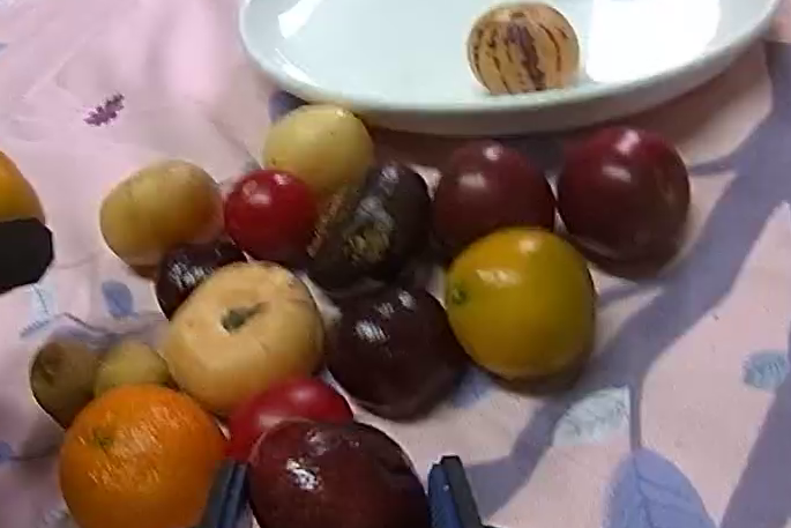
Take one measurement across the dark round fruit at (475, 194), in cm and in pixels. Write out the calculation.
Real size ≈ 3.4 cm
Edge pixels: (432, 206), (545, 176)
Apparent size = √((545 - 432)² + (206 - 176)²) = 117 px
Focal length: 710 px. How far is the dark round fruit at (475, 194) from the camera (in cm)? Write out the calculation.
Distance from the camera = focal length · real size / apparent size = 710 · 3.4 / 117 = 20.6 cm
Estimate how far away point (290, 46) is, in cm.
32.0
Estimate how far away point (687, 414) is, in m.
0.169
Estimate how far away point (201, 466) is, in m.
0.169
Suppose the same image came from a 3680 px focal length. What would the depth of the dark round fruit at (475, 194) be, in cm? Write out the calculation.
Distance from the camera = focal length · real size / apparent size = 3680 · 3.4 / 117 = 106.9 cm
